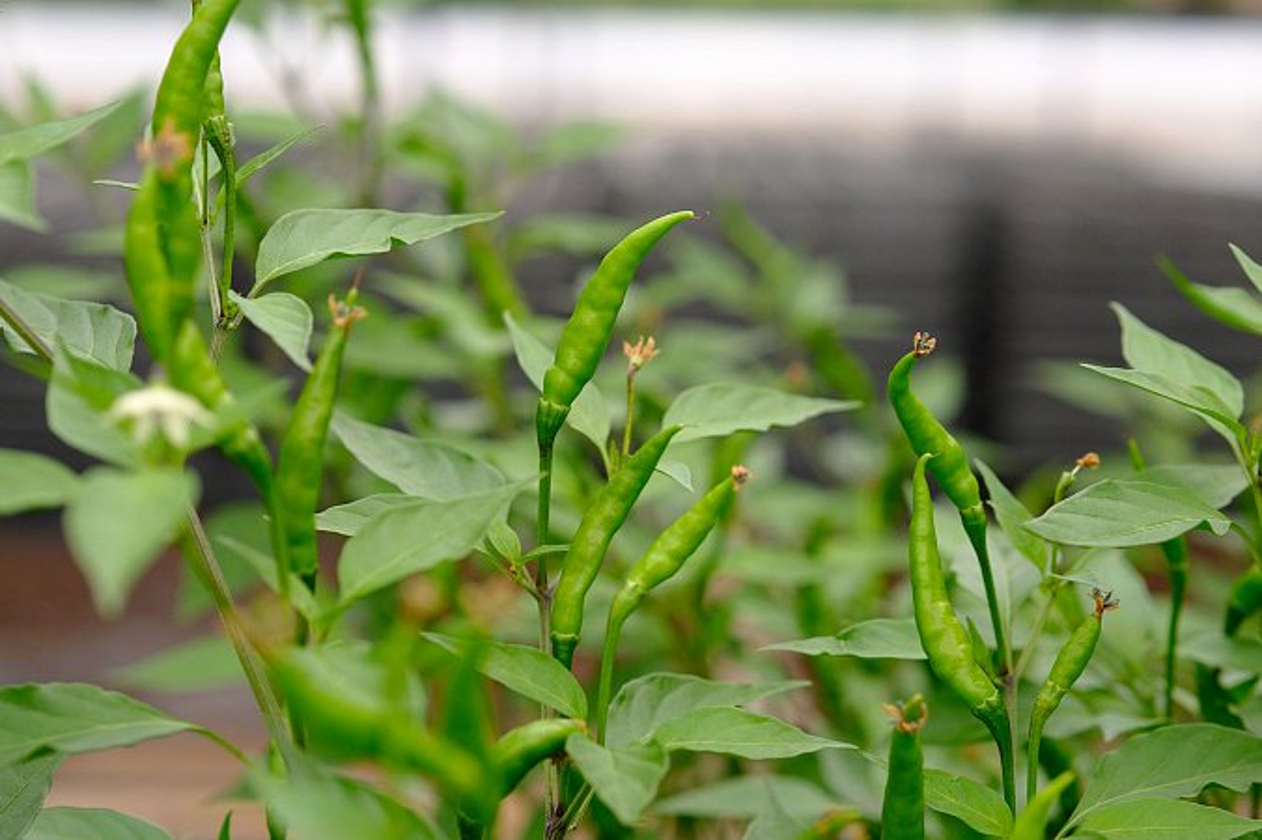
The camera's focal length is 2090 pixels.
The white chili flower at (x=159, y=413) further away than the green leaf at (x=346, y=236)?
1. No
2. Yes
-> 1
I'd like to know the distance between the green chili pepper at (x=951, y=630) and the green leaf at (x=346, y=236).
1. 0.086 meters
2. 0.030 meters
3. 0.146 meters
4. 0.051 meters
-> 3
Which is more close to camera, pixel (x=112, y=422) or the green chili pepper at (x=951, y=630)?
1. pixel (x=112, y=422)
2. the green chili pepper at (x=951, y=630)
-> 1
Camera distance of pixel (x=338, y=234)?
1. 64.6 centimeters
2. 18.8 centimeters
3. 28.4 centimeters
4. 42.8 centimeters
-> 4
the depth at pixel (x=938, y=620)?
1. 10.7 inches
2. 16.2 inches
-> 2
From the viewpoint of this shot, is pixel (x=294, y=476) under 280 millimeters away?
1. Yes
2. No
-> 2
